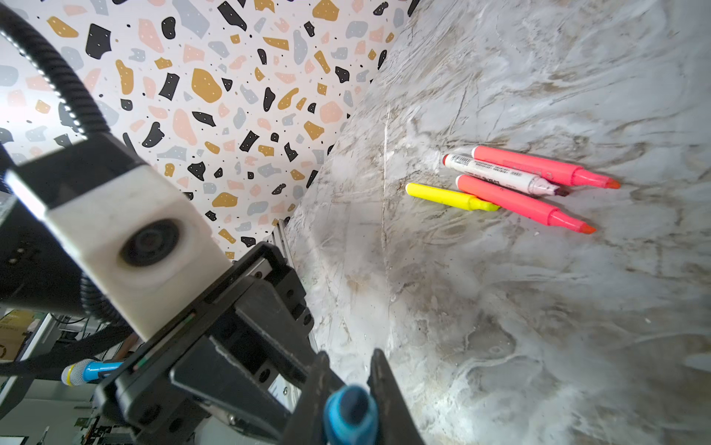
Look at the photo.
Where, left or right, would the neon pink pen at pixel (x=529, y=207) be in a top-bottom flipped copy of the picture?
1) right
2) left
1)

Which side of the gripper, left or right, faces toward the yellow pen at pixel (x=465, y=201) in the camera image?
1) right
2) left
1)

From the camera's view, which way, right or left, would the gripper need to slide to meet the neon pink pen at pixel (x=529, y=207)?
1) right
2) left
1)

